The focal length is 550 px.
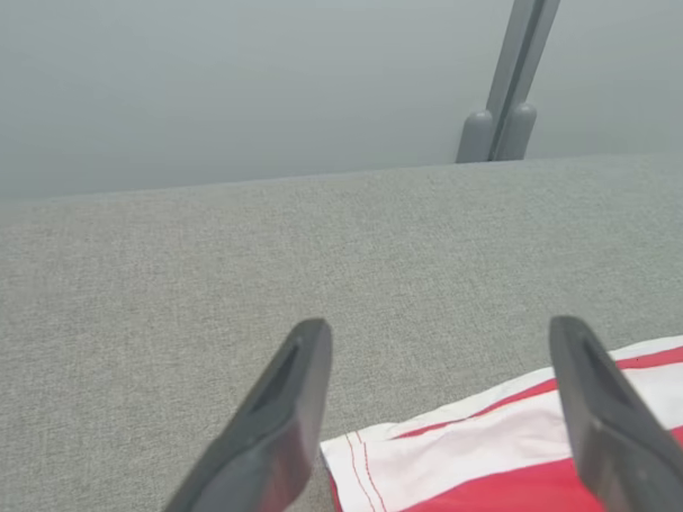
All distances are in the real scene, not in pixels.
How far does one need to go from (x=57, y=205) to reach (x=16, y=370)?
0.137 meters

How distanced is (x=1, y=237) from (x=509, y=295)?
0.312m

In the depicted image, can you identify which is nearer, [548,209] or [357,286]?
[357,286]

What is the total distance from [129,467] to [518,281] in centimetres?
23.5

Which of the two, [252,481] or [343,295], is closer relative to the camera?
[252,481]

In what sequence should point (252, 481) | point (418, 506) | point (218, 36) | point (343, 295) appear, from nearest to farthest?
point (252, 481)
point (418, 506)
point (343, 295)
point (218, 36)

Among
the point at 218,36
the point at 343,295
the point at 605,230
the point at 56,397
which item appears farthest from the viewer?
the point at 218,36

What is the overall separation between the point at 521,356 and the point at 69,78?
0.530 metres

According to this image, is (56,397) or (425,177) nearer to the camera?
(56,397)

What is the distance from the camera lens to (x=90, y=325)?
321 mm

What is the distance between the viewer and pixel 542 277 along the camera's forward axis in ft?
1.127

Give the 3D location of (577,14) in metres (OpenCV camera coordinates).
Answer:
(0.295, -0.308, 0.668)

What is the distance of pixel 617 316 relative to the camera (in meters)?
0.321

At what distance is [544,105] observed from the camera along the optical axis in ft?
2.510

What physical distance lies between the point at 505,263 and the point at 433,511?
18.5 centimetres

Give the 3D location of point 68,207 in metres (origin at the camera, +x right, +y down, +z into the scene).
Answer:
(-0.175, -0.030, 0.399)

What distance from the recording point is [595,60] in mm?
721

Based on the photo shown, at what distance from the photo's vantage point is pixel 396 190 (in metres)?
0.420

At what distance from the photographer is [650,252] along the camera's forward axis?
14.37 inches

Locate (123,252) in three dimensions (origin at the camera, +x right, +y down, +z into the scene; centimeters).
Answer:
(-12.9, -0.1, 36.3)

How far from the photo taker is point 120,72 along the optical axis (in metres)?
0.612

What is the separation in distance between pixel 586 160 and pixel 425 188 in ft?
0.532

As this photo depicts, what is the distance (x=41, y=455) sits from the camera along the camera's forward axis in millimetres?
268
